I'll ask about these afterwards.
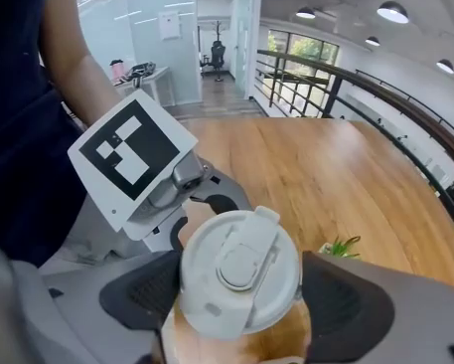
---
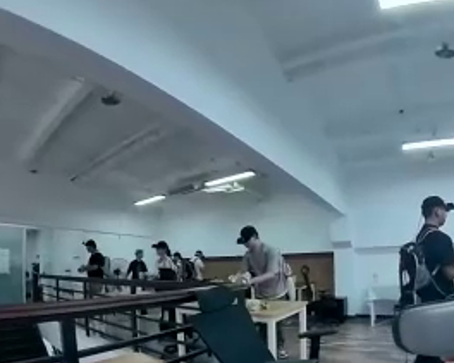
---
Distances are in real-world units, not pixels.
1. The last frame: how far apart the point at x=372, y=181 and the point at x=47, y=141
6.10 metres
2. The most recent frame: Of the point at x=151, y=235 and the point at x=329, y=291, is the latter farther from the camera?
no
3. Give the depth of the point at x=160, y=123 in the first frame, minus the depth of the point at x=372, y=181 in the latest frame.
-4.58 metres
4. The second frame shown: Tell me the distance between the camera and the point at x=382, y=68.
2.89 metres
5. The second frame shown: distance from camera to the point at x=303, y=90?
3.50 metres
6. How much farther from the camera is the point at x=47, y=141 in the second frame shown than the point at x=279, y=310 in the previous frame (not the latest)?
4.44 metres
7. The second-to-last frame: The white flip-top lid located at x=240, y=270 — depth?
0.10 metres
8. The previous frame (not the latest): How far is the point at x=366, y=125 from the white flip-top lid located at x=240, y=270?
0.96 metres
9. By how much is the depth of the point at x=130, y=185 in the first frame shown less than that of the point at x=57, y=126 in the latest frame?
3.97 metres
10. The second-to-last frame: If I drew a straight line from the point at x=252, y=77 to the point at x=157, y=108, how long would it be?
2.84 metres
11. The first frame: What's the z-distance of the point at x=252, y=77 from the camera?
2.30 metres
